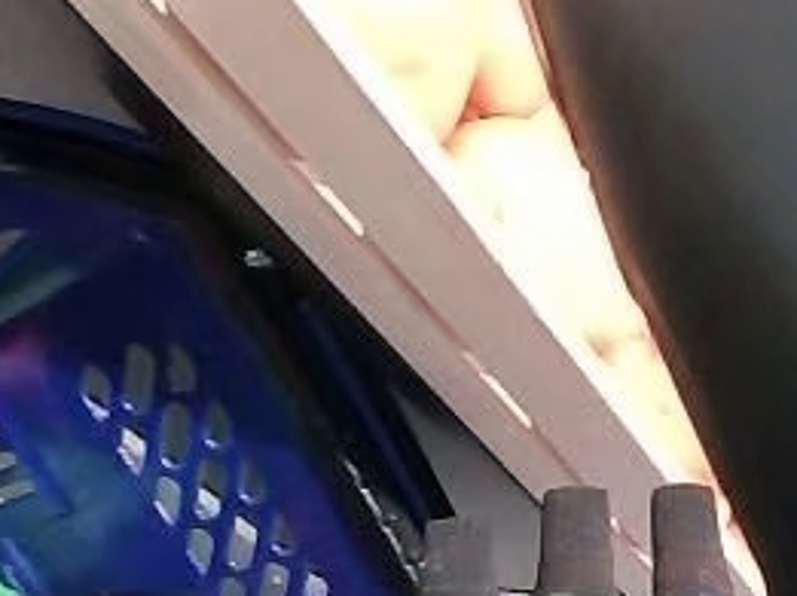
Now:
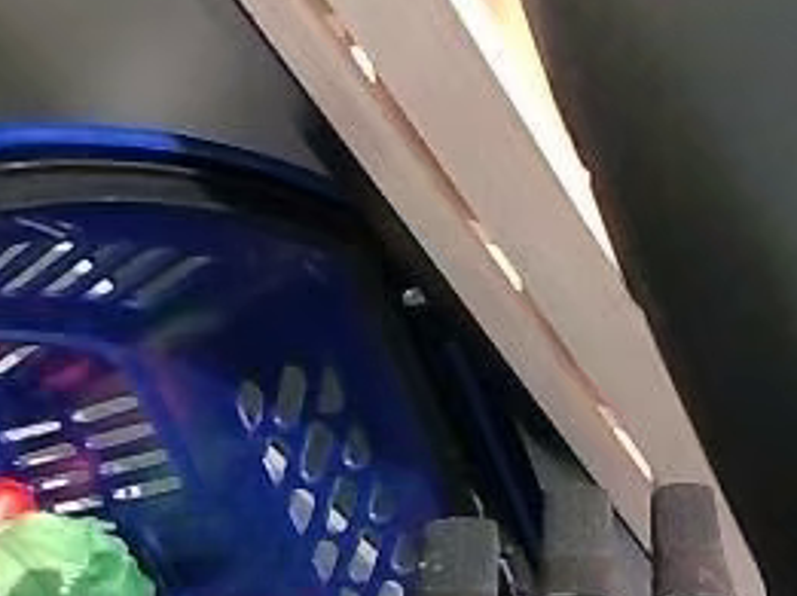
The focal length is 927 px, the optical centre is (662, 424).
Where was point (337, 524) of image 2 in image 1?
[207, 510]
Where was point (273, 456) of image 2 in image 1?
[129, 445]
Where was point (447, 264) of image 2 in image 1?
[281, 214]
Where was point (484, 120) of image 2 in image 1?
[285, 41]
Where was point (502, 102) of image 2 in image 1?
[299, 17]
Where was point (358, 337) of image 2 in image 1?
[203, 307]
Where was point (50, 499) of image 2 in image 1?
out of view
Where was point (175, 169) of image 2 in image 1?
out of view
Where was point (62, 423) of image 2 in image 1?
out of view
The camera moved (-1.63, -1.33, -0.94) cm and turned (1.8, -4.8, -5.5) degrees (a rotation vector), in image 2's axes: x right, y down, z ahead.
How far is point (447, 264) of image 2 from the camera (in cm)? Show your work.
In image 1: (281, 214)
Lens distortion: small
With the camera's turn undone = (281, 214) rotated by (-1.8, 4.8, 5.5) degrees = (391, 219)
Shift in x = 391 - 447 = -56 px
Pixels from centre = 391 - 662 = -271 px
Depth = (focal length * move right - pixels from centre * move ahead) / shift = (927 * (-1.63) - (-271) * (-0.94)) / (-56) = (-1511.01 - 254.74) / (-56) = -1765.75 / (-56) = 31.5 cm
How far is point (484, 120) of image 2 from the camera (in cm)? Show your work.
In image 1: (285, 41)
Lens distortion: small
With the camera's turn undone = (285, 41) rotated by (-1.8, 4.8, 5.5) degrees = (412, 56)
Shift in x = 412 - 484 = -72 px
Pixels from centre = 412 - 662 = -250 px
Depth = (focal length * move right - pixels from centre * move ahead) / shift = (927 * (-1.63) - (-250) * (-0.94)) / (-72) = (-1511.01 - 235) / (-72) = -1746.01 / (-72) = 24.3 cm
